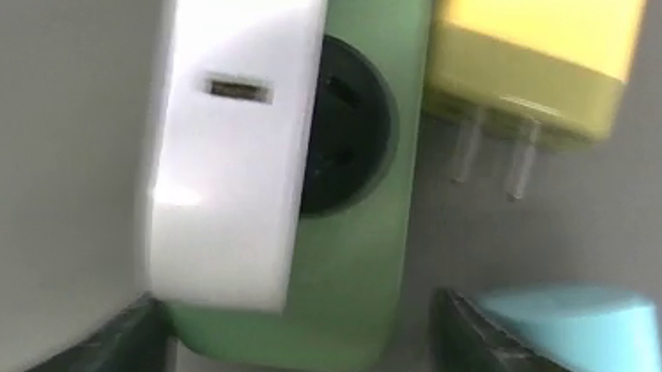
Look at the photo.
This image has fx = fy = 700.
If every pixel's x is replaced by the image width minus x, which side of the long white plug @ (241, 46) does the loose yellow plug @ (535, 11) land on, right or left?
[A] right
[B] left
-> [B] left
Applying a synthetic depth-of-field filter focused right near the lens, which would lose less detail, the loose yellow plug @ (535, 11) or the long white plug @ (241, 46)?
[A] the loose yellow plug
[B] the long white plug
-> [B] the long white plug
Which side edge of the image, left or right, would the loose yellow plug @ (535, 11) reach if pushed sideways along the longest route out?
[A] right
[B] left
-> [B] left
